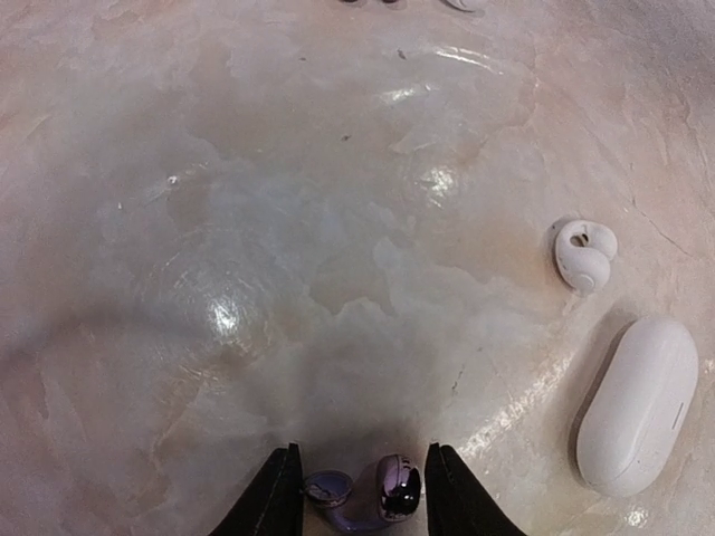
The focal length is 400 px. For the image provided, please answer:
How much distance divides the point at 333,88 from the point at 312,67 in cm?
1.2

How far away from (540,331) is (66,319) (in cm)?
14.7

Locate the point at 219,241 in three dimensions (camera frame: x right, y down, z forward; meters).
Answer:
(-0.039, -0.008, 0.107)

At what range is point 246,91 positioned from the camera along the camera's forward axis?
120 millimetres

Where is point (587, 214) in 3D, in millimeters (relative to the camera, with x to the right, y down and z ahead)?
(87, -20, 132)

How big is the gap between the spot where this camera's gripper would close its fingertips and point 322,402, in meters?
0.02

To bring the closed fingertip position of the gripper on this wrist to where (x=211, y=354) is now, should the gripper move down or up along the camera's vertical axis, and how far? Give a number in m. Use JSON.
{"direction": "up", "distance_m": 0.027}

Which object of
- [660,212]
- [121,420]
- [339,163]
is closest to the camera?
[121,420]

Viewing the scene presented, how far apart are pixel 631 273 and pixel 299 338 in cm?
12.8

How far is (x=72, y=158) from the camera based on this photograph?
10.4cm

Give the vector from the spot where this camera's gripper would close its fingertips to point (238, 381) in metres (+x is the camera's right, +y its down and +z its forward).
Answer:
(-0.034, -0.020, 0.006)

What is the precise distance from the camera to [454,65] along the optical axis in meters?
0.14

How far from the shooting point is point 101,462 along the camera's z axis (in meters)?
0.09

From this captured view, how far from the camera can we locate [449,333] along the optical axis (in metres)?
0.11

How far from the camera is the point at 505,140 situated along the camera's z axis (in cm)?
13.2

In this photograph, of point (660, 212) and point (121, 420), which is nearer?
point (121, 420)

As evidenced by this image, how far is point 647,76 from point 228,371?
0.26 metres

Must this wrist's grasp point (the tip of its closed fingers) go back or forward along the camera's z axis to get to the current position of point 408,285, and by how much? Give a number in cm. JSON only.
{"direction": "forward", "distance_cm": 1.9}

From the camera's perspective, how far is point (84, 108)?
0.11 m

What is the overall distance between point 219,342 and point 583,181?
0.464 feet

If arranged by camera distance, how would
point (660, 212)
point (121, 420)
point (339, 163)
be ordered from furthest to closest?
point (660, 212) → point (339, 163) → point (121, 420)

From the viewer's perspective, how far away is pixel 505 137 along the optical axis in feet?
0.43

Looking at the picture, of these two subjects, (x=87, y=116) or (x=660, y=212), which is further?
(x=660, y=212)

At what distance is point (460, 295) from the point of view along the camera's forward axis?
0.12 metres

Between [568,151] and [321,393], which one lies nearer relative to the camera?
[321,393]

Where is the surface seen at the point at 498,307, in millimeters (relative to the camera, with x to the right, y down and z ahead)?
(43, 12, 117)

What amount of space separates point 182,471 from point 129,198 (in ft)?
0.27
